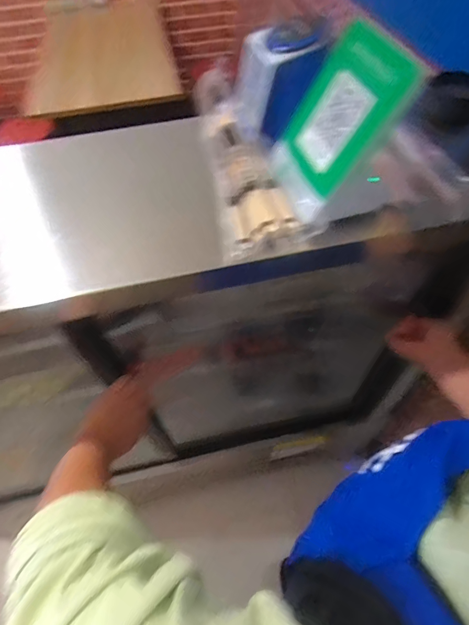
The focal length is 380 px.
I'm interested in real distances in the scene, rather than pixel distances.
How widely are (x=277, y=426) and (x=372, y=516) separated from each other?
0.773 meters

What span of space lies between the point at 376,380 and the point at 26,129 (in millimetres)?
2314

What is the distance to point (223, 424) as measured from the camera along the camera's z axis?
112.5 cm

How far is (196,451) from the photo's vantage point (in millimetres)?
988

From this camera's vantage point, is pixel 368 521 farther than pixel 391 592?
Yes

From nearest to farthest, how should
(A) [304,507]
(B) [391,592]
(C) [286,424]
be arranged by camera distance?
(B) [391,592] < (C) [286,424] < (A) [304,507]

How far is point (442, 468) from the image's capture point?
268 millimetres

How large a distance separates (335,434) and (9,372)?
79.9cm

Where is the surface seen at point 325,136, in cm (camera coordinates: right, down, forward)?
(8.9, -17.1, 36.9)

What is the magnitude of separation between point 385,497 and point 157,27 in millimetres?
1911

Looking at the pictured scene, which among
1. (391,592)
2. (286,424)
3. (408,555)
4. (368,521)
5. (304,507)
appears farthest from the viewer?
(304,507)

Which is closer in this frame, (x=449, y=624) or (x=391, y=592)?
(x=449, y=624)

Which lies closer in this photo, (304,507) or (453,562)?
(453,562)

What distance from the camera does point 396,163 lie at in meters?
0.431

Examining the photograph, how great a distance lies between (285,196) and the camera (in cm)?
41.1

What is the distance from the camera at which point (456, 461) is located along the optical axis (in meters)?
0.266

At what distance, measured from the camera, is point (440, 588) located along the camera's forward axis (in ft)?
0.640

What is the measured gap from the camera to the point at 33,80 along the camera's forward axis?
6.244 feet

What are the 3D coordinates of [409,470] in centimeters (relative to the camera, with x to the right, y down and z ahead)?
(12.9, 11.6, 27.8)

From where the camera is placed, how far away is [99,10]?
158.8 cm

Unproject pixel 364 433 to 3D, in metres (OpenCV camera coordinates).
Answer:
(0.349, 0.325, 1.018)

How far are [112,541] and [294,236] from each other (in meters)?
0.304

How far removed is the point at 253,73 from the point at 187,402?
83.0 cm
